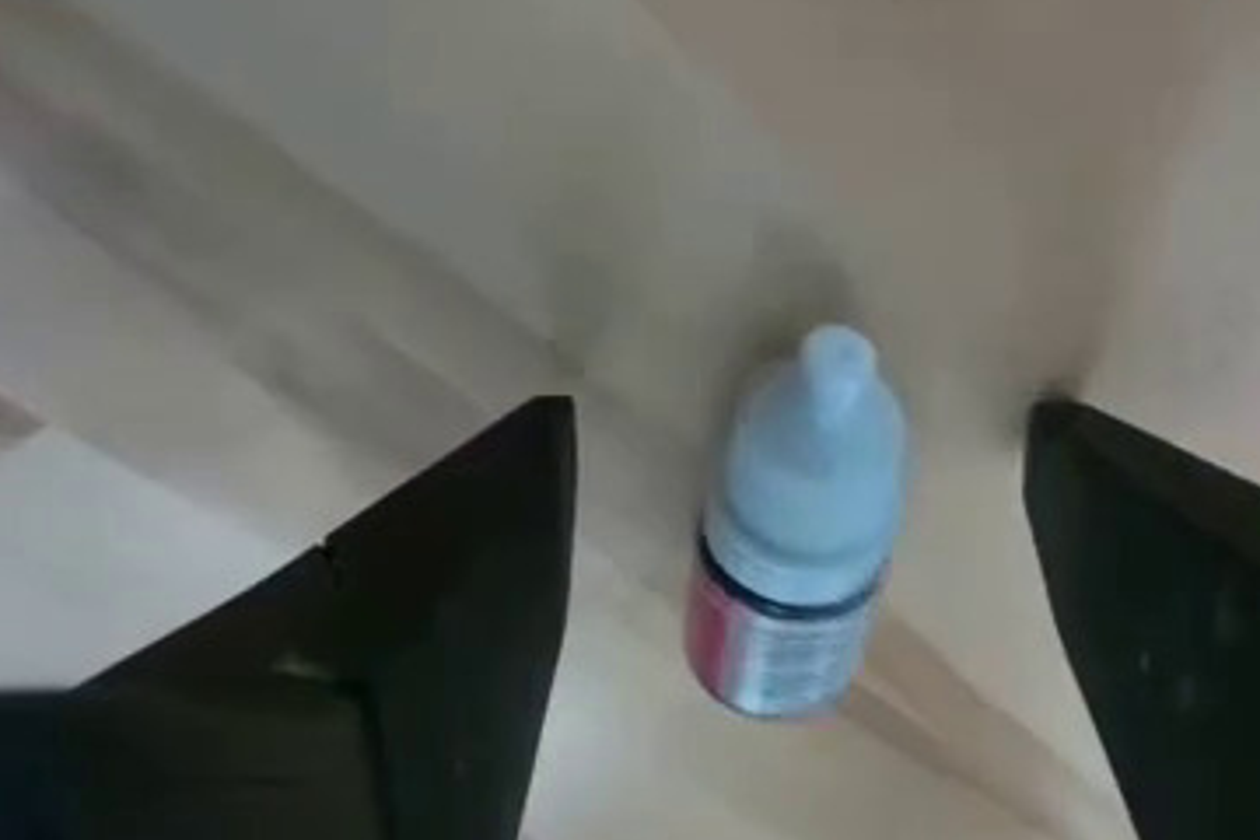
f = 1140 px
the white cap at <806, 502> z-depth - 10 centimeters
